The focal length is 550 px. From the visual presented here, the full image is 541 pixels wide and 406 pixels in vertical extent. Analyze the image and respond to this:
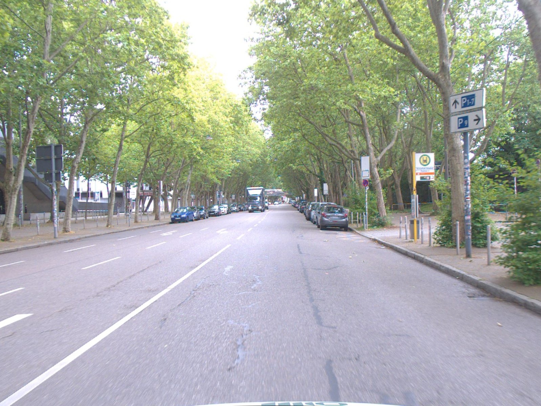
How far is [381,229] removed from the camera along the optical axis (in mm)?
29961

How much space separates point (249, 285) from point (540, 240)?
219 inches

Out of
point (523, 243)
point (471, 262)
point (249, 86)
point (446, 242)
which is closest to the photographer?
point (523, 243)

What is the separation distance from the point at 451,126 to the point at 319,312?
358 inches

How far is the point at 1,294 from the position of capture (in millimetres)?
10411

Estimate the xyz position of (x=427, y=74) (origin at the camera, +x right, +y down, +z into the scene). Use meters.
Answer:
(5.05, -3.93, 17.45)

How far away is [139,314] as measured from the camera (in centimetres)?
792

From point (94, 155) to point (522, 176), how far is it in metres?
43.6

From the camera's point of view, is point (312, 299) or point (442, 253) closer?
point (312, 299)

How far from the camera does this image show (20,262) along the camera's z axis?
1742cm

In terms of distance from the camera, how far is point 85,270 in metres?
13.8

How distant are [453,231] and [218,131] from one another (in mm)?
39930

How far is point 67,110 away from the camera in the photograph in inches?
1812

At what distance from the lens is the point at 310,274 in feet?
39.4

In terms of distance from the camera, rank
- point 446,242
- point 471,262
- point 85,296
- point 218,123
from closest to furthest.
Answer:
point 85,296 → point 471,262 → point 446,242 → point 218,123

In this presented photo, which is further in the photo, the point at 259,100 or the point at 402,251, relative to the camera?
the point at 259,100

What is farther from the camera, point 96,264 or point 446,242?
point 446,242

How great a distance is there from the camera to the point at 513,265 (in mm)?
11301

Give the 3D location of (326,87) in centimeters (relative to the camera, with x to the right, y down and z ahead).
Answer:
(346, -675, 3342)

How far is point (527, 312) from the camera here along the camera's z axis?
842 cm

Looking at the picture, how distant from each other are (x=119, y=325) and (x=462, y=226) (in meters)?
12.7

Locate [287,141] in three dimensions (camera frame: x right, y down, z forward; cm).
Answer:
(167, -567, 5283)

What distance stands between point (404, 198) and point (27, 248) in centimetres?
5291
